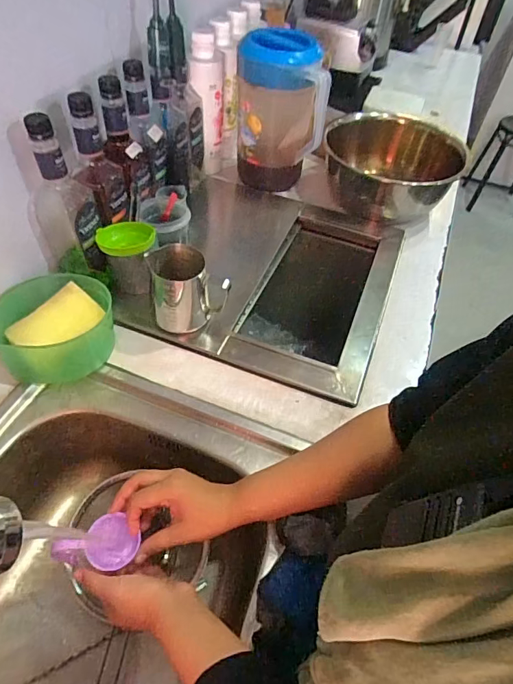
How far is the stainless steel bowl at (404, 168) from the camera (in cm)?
92.4
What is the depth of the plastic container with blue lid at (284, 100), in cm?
86.1
